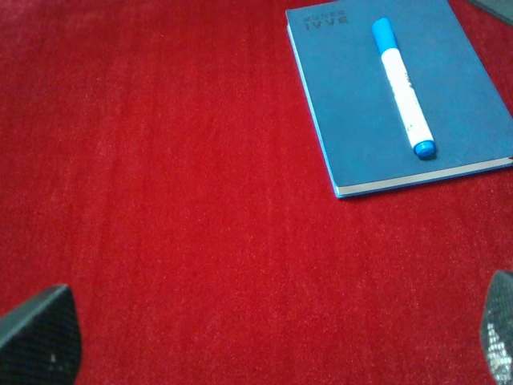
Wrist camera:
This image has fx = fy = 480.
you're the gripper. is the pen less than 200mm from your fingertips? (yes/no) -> No
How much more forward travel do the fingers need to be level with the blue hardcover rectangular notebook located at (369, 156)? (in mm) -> 266mm ahead.
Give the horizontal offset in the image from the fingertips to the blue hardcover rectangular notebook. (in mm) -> That's 85mm to the right.
